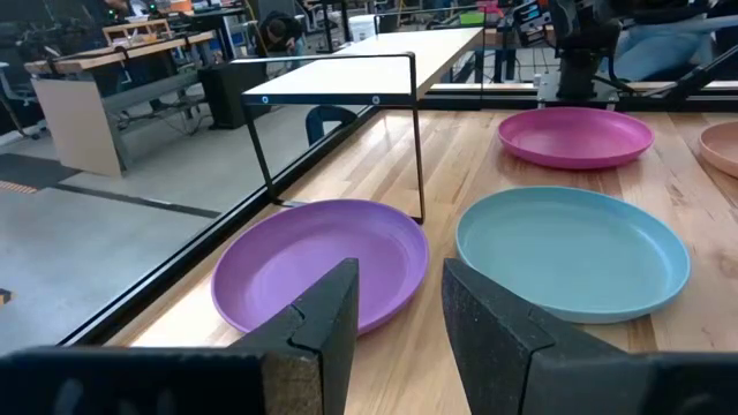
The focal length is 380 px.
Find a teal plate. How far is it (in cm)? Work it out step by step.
Position in the image: (570, 247)
Edges: (477, 202), (672, 299)
Apparent size = √((672 - 477)² + (299 - 202)²) = 218 px
Real size ≈ 18.5 cm
Depth = focal length · real size / apparent size = 380 · 18.5 / 218 = 32.2 cm
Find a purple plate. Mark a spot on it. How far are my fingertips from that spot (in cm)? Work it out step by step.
Where the fingertips would meet: at (406, 276), depth ≈ 11.0 cm
Purple plate: at (329, 231), depth ≈ 41.0 cm
Ahead = object depth - fingertip depth = 41.0 - 11.0 = 30.0 cm
Right of the fingertips ≈ -5.6 cm
Down from the fingertips ≈ 0.3 cm
Straight-line distance = √(ahead² + right² + down²) = √(30.0² + (-5.6)² + 0.3²) = 30.5 cm
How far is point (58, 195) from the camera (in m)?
2.728
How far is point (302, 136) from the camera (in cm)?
312.2
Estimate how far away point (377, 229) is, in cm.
39.7
